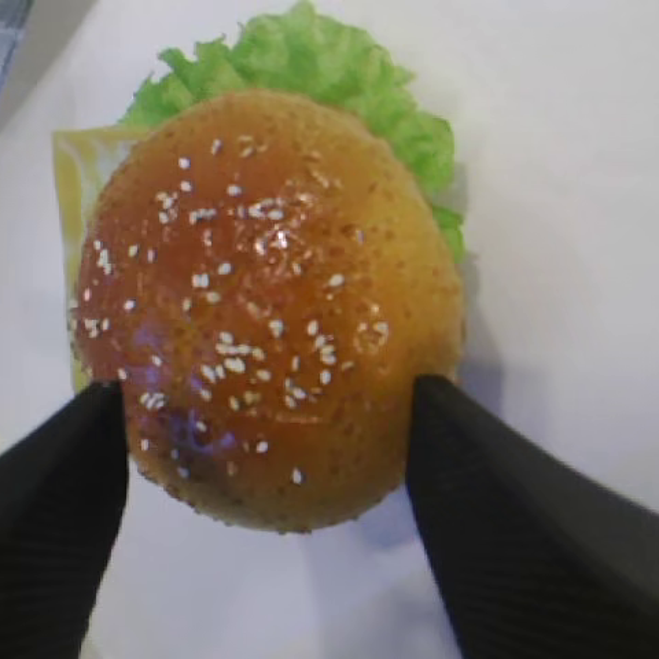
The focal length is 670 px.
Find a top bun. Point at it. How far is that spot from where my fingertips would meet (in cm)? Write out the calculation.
Where the fingertips would meet: at (264, 453), depth ≈ 12.1 cm
Top bun: at (271, 284), depth ≈ 11.7 cm
Ahead = object depth - fingertip depth = 11.7 - 12.1 = -0.4 cm
Right of the fingertips ≈ 0.1 cm
Down from the fingertips ≈ -3.0 cm
Total distance = sqrt(ahead^2 + right^2 + down^2) = sqrt((-0.4)^2 + 0.1^2 + (-3.0)^2) = 3.0 cm
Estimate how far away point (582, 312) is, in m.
0.160
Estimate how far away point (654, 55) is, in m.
0.145
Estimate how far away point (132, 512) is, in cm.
25.5
